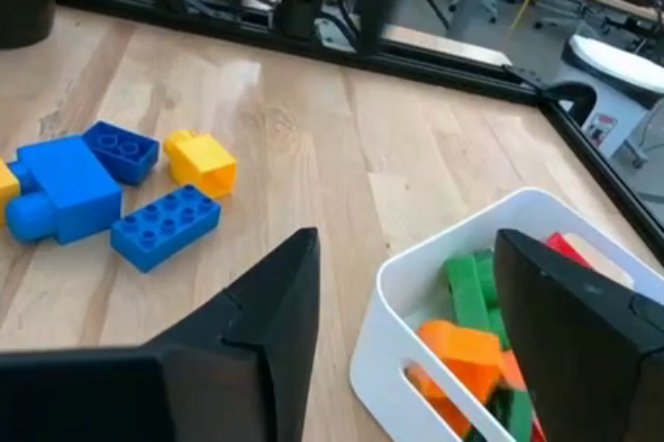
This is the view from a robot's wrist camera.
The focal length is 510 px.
### Which side should I shove the green brick at (460,267) from, right or left, so it slides out of the frame across the more distant side edge?
right

### For someone facing the lens head-on, which arm, right or left, would have to reach across their body to touch the green brick at (460,267)?
right

### Drag the blue brick at (153,231) horizontally toward the nearest side edge of the frame. Which of its sides is at the front, right or left?
left

